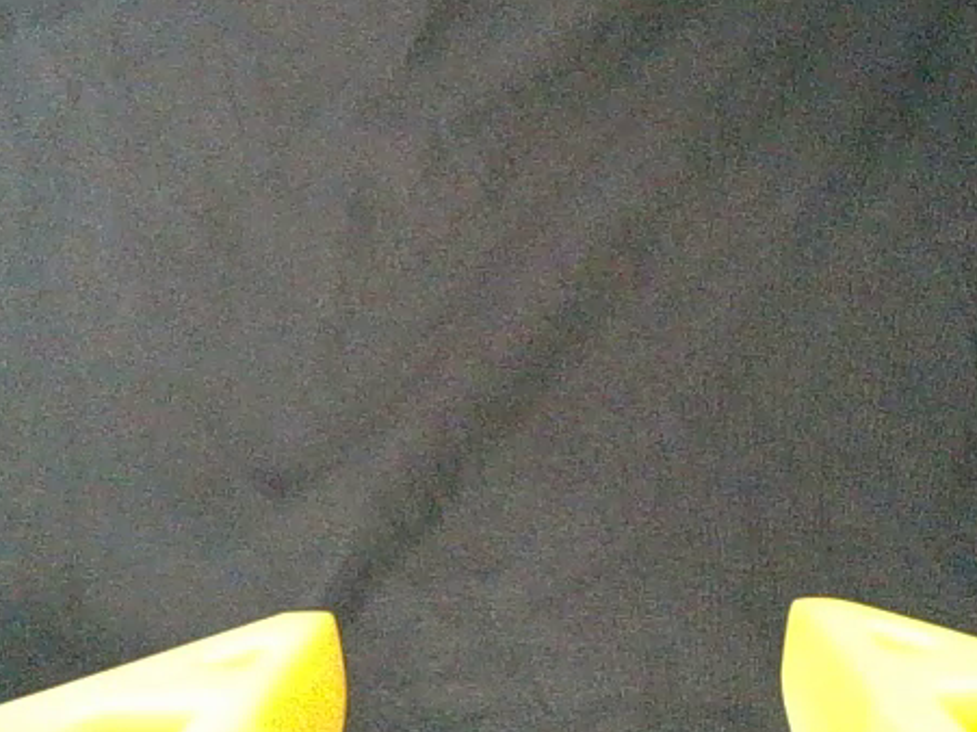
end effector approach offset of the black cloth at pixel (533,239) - 14.4 cm
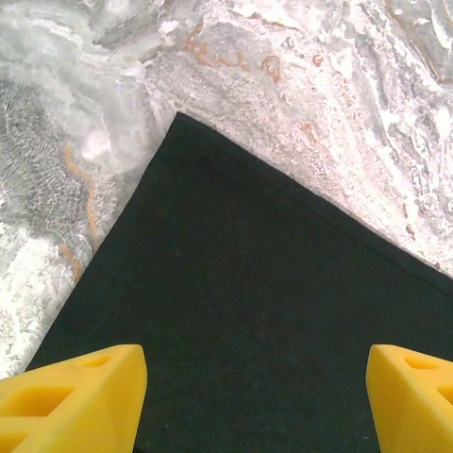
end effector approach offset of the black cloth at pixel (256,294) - 9.4 cm
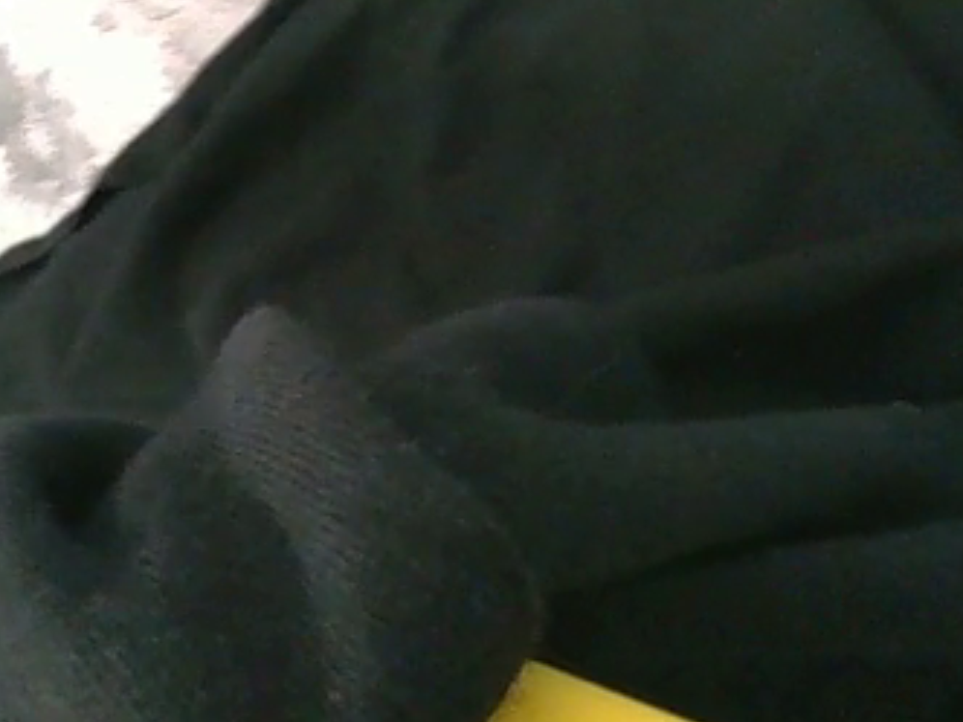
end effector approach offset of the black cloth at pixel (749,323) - 14.4 cm
